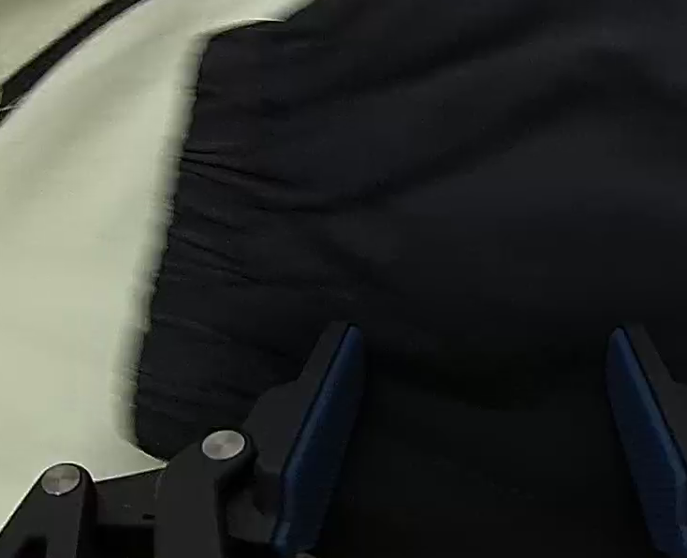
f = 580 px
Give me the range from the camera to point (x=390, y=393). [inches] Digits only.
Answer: 4.3
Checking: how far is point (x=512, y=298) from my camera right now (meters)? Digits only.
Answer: 0.104
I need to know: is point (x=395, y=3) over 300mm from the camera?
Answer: No
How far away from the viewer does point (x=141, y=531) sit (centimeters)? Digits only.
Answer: 7.7
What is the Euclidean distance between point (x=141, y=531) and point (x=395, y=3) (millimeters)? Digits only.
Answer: 127
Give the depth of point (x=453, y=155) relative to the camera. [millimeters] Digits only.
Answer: 119
